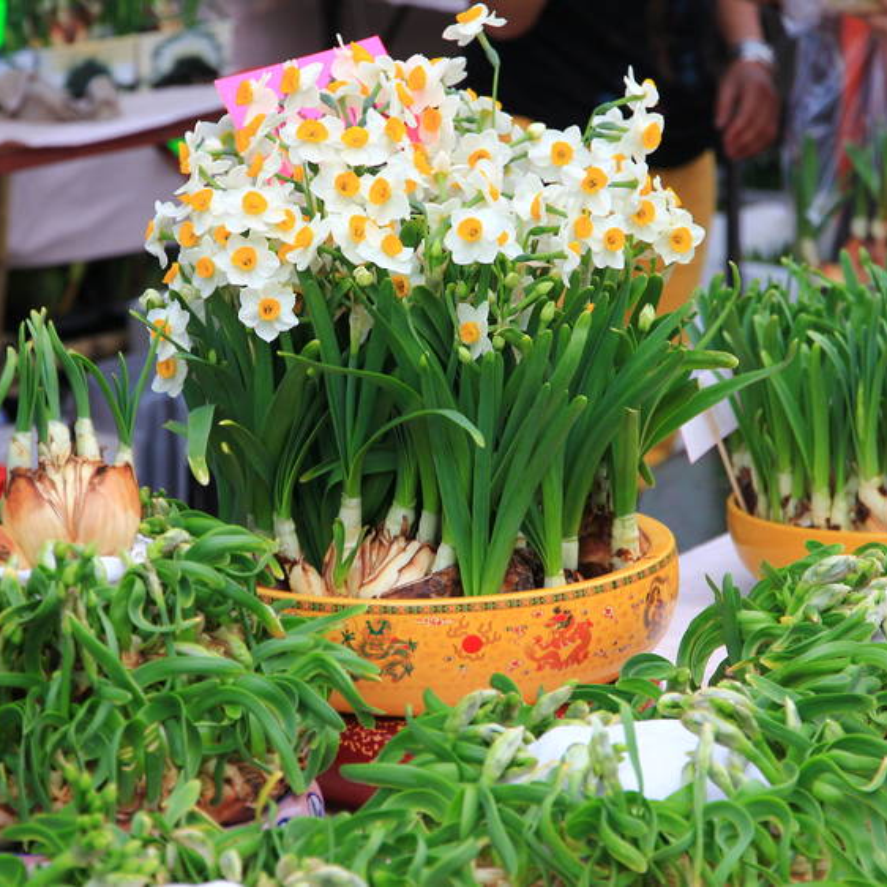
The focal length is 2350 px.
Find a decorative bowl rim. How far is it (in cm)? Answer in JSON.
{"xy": [507, 600], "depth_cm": 141.0}
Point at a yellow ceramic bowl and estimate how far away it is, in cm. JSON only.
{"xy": [508, 632], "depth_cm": 141.0}
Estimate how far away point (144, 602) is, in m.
1.23
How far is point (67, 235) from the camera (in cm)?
370.2
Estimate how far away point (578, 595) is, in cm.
142.9
